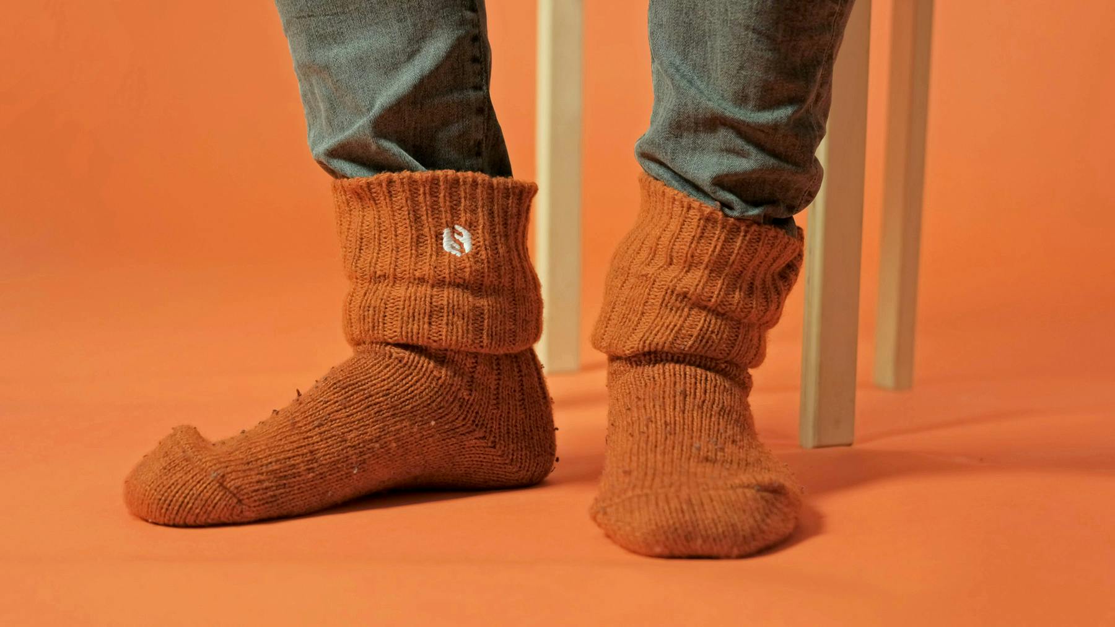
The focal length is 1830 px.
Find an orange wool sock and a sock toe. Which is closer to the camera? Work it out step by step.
Orange wool sock: at (398, 369), depth ≈ 115.8 cm
Sock toe: at (700, 521), depth ≈ 102.7 cm
Depths: 102.7 < 115.8
Answer: sock toe
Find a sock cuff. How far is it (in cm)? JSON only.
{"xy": [438, 260], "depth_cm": 114.6}
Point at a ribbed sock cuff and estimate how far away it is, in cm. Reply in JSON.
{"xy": [695, 281], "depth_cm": 114.4}
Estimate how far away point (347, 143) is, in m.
1.15
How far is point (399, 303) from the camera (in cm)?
114.9
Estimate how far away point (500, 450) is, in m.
1.20
